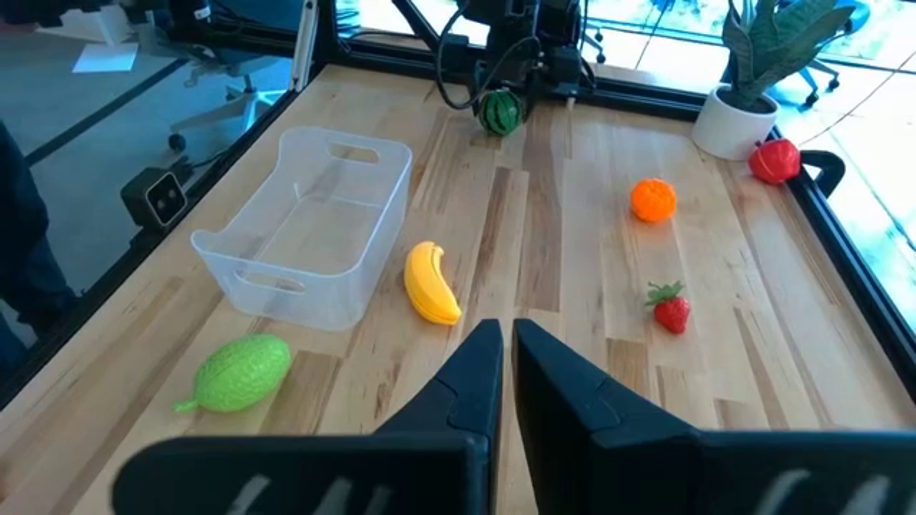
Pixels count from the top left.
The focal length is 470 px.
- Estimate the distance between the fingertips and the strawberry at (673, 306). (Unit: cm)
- Straight-line range from the fingertips to the strawberry at (673, 306): 37.8 centimetres.
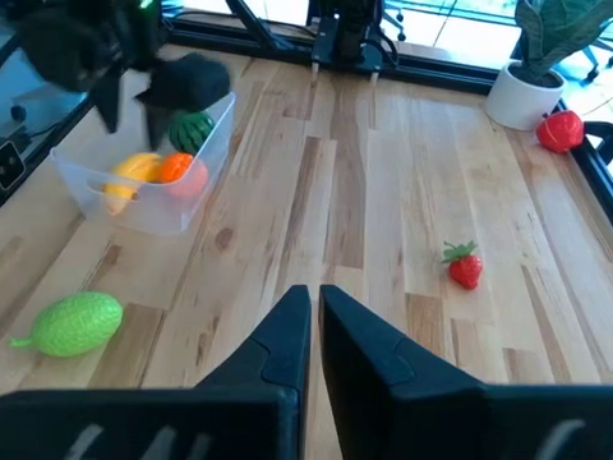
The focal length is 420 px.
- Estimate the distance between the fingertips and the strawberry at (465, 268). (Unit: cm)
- Straight-line range from the fingertips to the strawberry at (465, 268): 37.1 centimetres.
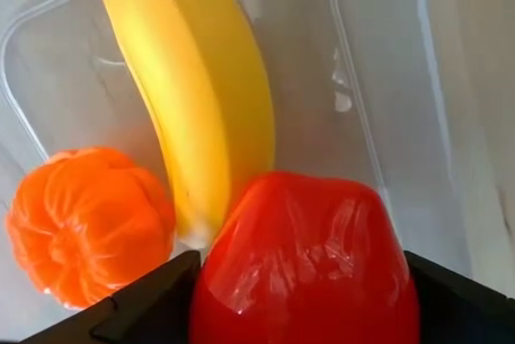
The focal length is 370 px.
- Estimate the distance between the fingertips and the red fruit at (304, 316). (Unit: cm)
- Straight-line range from the fingertips to the red fruit at (304, 316): 3.7 centimetres.
